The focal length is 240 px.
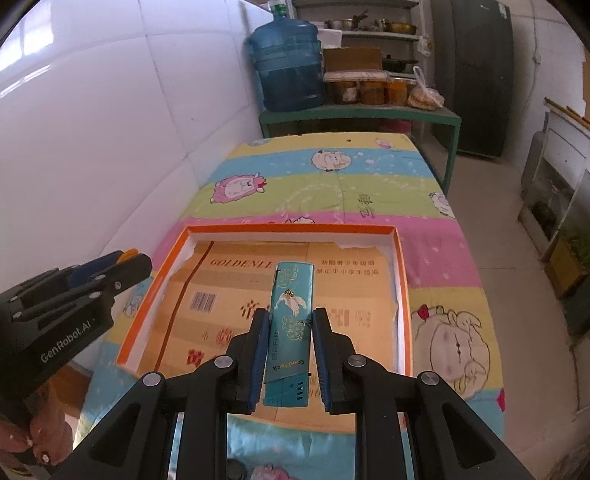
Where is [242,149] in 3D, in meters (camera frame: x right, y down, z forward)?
(-0.151, -0.262, 0.642)

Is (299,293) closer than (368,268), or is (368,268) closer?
(299,293)

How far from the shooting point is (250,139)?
795mm

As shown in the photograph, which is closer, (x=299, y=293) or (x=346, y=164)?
(x=299, y=293)

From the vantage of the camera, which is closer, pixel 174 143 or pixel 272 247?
pixel 272 247

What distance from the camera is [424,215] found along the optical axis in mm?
334

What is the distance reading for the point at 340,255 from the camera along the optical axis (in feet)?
0.972

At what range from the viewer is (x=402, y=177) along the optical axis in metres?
0.416

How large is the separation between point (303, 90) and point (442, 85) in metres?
1.398

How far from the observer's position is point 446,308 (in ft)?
0.727

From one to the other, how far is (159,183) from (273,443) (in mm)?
440

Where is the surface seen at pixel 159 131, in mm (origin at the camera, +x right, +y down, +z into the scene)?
(-258, -213, 374)

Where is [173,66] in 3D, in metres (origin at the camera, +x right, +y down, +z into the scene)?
(-0.259, -0.381, 0.367)

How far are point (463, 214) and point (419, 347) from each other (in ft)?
3.923

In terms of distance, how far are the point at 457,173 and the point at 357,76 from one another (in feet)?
3.581

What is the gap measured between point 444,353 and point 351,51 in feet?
3.425

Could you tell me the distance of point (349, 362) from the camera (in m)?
0.076

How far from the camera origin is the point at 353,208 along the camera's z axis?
0.366m

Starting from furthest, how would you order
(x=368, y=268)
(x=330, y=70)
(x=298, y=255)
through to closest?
(x=330, y=70) → (x=298, y=255) → (x=368, y=268)

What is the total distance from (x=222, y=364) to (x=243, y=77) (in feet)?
2.957

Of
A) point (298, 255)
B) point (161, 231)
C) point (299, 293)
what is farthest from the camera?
point (161, 231)

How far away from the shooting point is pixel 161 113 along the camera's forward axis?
0.369m

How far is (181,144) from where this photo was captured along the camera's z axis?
1.450 feet
